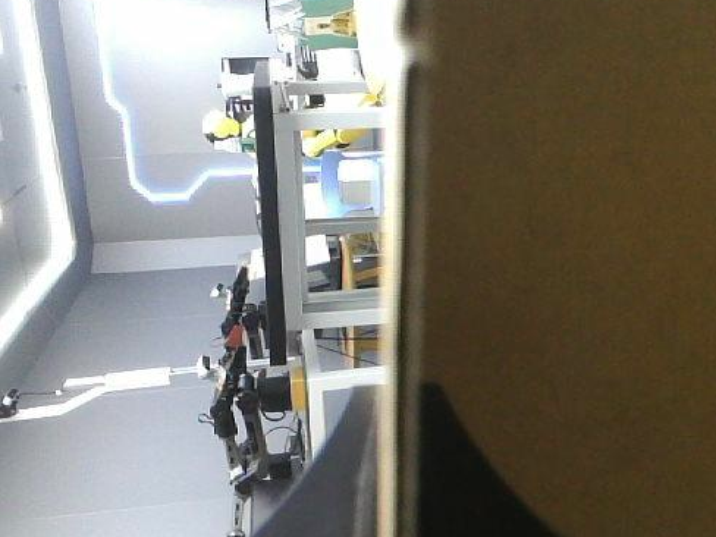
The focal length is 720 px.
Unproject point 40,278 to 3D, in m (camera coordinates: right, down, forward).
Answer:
(-2.152, 0.061, 5.080)

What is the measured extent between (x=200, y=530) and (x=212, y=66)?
3.20 m

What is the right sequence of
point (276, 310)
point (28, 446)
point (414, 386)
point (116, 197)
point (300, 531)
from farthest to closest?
point (116, 197)
point (28, 446)
point (276, 310)
point (414, 386)
point (300, 531)

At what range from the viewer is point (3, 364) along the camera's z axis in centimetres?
448.9

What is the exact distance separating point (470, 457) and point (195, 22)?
544.4cm

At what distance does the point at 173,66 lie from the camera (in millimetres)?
5218

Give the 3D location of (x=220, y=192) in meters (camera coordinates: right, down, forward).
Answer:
(-1.048, -0.581, 5.599)

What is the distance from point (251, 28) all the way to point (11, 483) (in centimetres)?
325.5

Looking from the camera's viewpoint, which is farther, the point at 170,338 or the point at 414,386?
the point at 170,338

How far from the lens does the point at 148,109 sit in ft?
17.47

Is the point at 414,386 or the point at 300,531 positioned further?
the point at 414,386

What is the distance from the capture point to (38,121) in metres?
5.01

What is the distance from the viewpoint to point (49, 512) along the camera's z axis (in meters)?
3.64

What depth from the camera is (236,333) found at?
86.72 inches

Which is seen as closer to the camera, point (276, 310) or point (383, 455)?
point (383, 455)

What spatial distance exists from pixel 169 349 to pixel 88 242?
1340mm

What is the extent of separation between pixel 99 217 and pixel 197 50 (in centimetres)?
149.5

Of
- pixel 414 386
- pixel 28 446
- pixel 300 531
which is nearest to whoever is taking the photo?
pixel 300 531

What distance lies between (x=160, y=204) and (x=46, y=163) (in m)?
0.84

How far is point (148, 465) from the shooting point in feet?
12.82

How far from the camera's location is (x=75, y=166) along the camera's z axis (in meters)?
5.40

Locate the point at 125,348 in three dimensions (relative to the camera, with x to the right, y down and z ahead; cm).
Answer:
(-152.4, 52.4, 488.8)

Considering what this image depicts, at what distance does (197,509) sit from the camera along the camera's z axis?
11.967 ft
